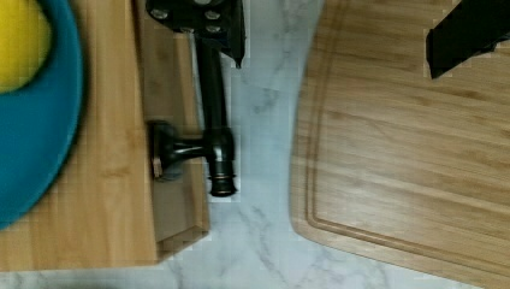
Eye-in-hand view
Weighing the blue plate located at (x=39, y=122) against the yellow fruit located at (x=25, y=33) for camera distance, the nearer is the yellow fruit.
